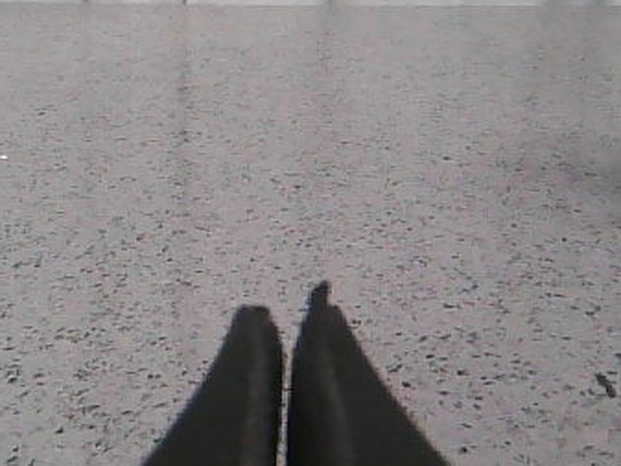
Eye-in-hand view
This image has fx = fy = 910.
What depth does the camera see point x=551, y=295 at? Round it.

0.31 metres.

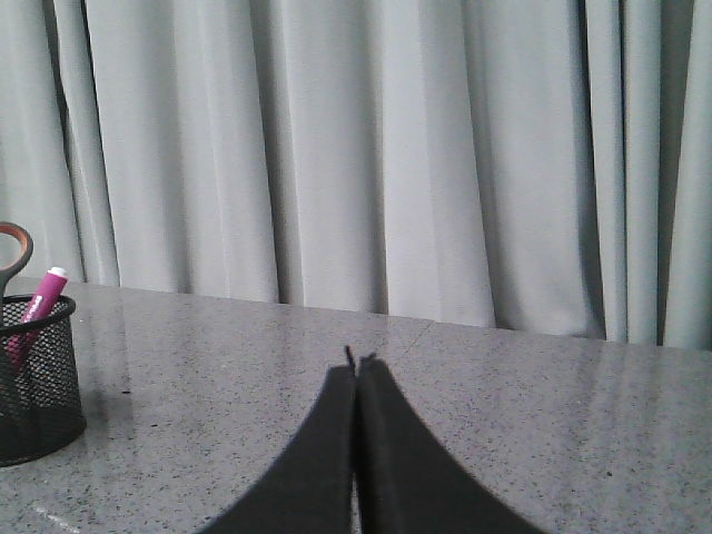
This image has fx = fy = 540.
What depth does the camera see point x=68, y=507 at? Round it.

0.32 metres.

